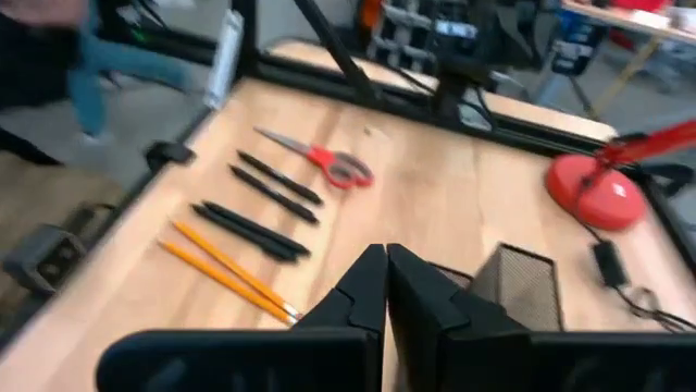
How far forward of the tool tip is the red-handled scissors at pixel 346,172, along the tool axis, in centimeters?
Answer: 37.3 cm
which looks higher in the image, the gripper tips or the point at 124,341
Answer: the gripper tips
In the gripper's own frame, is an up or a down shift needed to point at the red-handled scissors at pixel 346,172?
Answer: down
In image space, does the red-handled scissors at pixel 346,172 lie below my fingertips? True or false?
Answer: false
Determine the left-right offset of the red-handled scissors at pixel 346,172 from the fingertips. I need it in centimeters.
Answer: 1.6 cm left
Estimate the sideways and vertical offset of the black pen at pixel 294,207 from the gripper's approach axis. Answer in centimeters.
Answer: 8.0 cm left, 11.0 cm down
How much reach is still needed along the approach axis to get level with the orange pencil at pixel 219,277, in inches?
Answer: 8.4 in
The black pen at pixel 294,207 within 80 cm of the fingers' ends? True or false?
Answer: true
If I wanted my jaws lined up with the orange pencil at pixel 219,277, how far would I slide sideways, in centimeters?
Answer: 14.6 cm left
